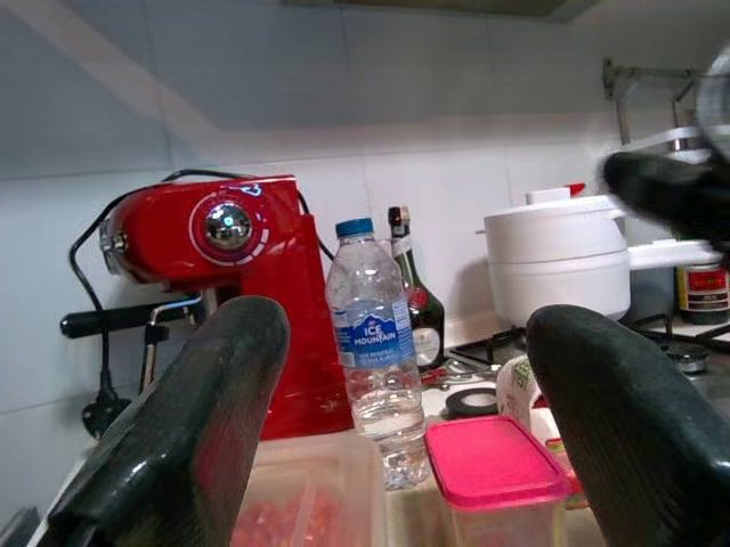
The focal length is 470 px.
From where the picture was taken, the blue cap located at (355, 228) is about 36.7 cm away.
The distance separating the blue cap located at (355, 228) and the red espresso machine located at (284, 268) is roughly 14.0 cm.
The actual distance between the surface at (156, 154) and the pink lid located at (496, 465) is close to 56.7 cm.
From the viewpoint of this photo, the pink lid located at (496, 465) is 25.2 cm away.
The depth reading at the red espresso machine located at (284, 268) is 48.0 cm.
